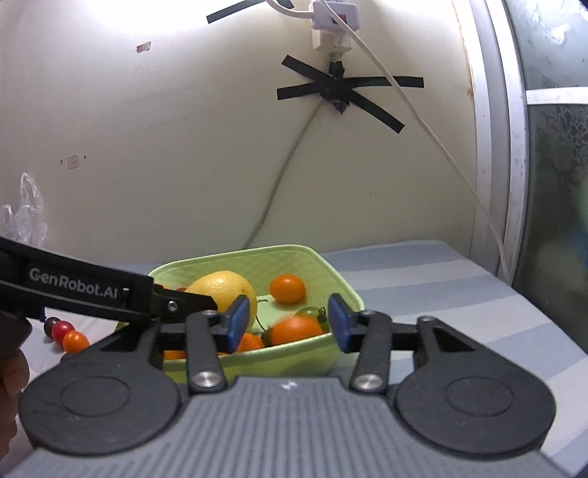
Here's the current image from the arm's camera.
1. Planning a pinch grasp on the orange tomato located at 289,289: how wide is it in mm? A rough figure will do.
35 millimeters or so.
2. camera to the orange tomato located at 289,289 distance pls
Measure in mm. A rough figure will do.
Close to 261 millimeters.
3. How far is the green basket located at 309,357 away from the orange tomato located at 289,289 in mm? A rough figure will do.
Close to 117 millimeters.
